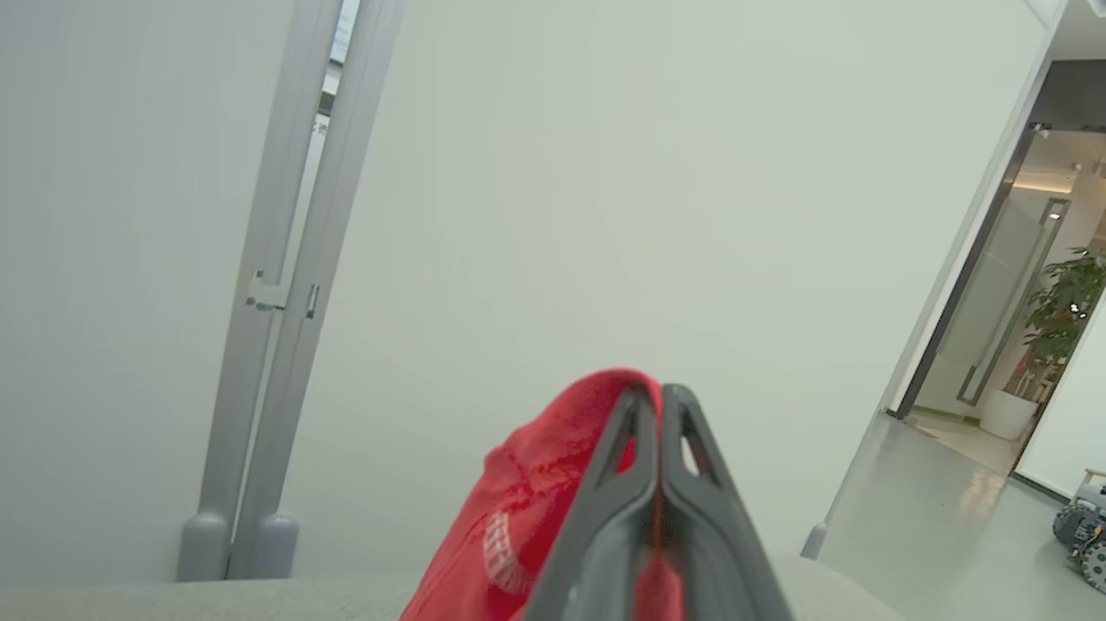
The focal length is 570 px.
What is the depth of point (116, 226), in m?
0.473
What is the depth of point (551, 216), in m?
0.662
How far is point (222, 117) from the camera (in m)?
0.482
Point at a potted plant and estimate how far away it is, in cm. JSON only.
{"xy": [1064, 302], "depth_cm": 349.8}
